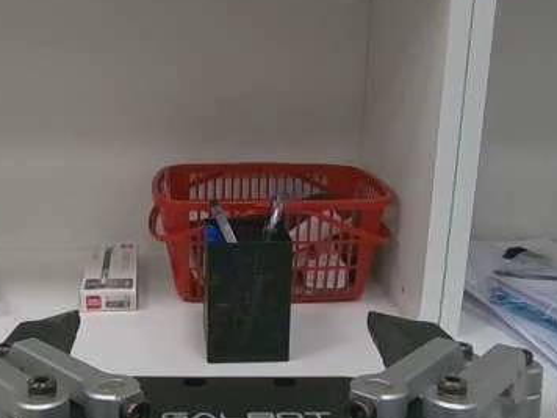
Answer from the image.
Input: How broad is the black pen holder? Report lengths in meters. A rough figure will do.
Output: 0.07 m
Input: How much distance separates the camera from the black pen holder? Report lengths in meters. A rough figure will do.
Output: 0.51 m
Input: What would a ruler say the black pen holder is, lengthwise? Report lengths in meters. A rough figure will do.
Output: 0.13 m
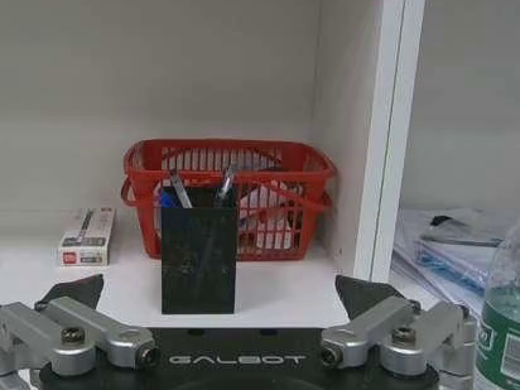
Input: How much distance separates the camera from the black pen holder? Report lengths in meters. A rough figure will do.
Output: 0.46 m
